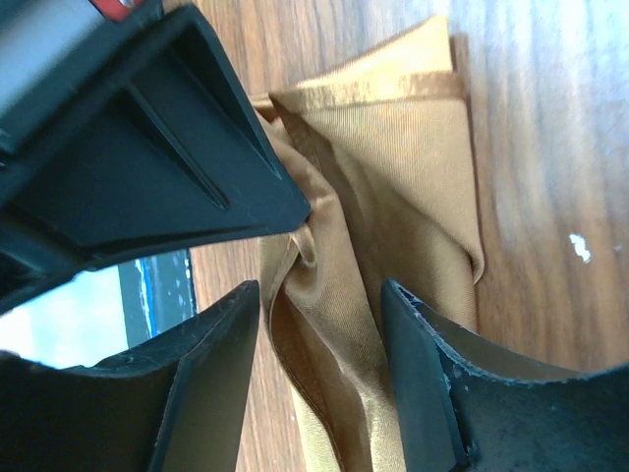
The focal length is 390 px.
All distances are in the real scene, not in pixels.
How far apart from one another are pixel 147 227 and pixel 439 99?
0.102 m

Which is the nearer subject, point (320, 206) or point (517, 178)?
point (517, 178)

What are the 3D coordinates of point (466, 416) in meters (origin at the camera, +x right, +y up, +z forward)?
(0.024, -0.029, 0.064)

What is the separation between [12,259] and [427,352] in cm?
8.9

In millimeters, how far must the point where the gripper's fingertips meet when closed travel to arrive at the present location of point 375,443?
66

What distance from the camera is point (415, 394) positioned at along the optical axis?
0.097 metres

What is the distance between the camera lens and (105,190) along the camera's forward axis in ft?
0.304

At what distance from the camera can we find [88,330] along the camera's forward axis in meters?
0.405

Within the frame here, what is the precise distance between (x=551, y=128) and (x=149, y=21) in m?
0.114

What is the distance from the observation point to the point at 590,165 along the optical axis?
4.48 inches

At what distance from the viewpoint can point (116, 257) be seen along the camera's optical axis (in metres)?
0.093

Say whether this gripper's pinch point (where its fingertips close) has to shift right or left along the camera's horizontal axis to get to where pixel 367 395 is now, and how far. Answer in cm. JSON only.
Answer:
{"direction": "right", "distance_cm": 1.9}

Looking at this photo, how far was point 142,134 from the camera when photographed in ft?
0.313

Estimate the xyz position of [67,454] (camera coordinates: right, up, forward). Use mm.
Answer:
(-30, -25, 45)

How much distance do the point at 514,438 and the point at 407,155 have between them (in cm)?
10.1

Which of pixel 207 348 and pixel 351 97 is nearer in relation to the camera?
pixel 207 348

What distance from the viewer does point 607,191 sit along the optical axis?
4.39 inches

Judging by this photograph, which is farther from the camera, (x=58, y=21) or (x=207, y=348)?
(x=207, y=348)

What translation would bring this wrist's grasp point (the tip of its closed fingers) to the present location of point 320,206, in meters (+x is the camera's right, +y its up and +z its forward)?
(0.001, 0.031, 0.000)

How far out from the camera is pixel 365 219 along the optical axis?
160 millimetres

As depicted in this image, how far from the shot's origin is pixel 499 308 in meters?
0.135

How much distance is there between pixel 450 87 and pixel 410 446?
11.4 centimetres

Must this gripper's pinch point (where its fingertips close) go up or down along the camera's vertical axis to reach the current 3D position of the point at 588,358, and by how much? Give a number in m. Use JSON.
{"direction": "down", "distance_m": 0.018}

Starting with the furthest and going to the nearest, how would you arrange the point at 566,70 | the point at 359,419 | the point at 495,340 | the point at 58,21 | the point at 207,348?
the point at 359,419 > the point at 495,340 > the point at 566,70 > the point at 207,348 > the point at 58,21

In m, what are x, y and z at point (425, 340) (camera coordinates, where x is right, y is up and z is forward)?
(0.023, -0.023, 0.088)

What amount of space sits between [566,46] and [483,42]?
0.026 m

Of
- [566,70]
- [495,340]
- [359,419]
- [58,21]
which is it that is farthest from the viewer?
[359,419]
